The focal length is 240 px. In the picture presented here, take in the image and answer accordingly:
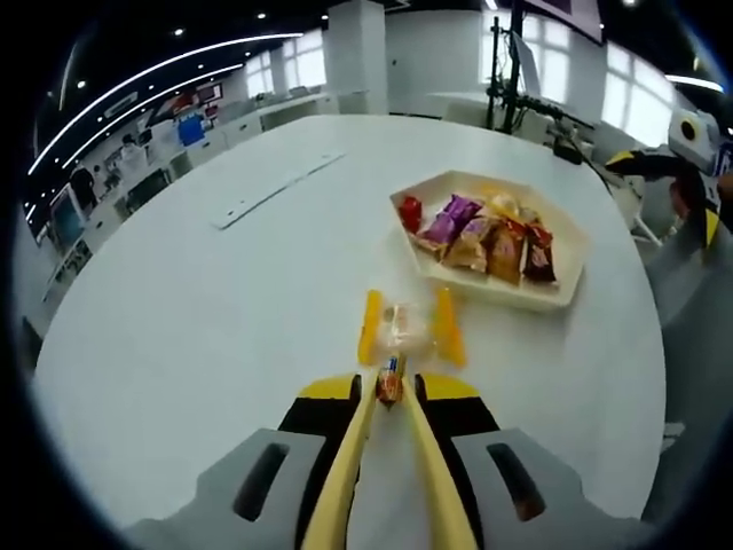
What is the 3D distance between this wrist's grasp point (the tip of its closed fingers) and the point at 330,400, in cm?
4.9

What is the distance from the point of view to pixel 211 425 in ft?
0.381

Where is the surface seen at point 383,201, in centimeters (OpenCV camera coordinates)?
(-0.2, -9.2, 30.5)

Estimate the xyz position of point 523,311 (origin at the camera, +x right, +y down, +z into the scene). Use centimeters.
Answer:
(11.7, 3.3, 17.7)

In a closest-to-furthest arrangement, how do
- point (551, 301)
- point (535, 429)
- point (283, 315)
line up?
point (535, 429), point (551, 301), point (283, 315)

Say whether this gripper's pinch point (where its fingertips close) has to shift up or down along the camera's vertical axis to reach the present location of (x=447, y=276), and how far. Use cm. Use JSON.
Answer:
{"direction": "up", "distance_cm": 4.6}

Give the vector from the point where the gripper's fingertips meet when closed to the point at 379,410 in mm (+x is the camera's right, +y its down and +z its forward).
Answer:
(0, 35, 8)

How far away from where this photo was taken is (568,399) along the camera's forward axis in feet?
0.392

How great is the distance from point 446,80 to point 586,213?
4.460 metres

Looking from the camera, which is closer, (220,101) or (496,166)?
(496,166)

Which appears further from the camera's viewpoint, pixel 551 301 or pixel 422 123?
pixel 422 123

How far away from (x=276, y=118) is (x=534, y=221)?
11.265 feet

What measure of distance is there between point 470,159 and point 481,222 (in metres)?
0.271

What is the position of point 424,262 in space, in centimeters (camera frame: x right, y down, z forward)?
(3.5, -0.8, 21.3)

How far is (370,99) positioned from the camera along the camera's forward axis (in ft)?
10.898

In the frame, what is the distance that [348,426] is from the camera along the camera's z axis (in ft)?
0.215

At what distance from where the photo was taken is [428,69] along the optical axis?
10.394 ft

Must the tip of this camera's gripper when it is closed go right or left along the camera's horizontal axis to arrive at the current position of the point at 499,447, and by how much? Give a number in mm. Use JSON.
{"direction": "right", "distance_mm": 36}

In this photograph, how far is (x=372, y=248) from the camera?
0.241m

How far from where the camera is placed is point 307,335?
0.571 feet

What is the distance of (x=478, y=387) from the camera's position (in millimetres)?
139

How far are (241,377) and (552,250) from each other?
1.057 feet

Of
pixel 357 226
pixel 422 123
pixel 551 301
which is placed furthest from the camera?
pixel 422 123

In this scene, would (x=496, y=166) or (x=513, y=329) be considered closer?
(x=513, y=329)

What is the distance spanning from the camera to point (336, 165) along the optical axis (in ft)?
1.353

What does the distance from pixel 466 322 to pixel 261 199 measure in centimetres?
33.9

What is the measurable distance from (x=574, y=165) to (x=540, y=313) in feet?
1.926
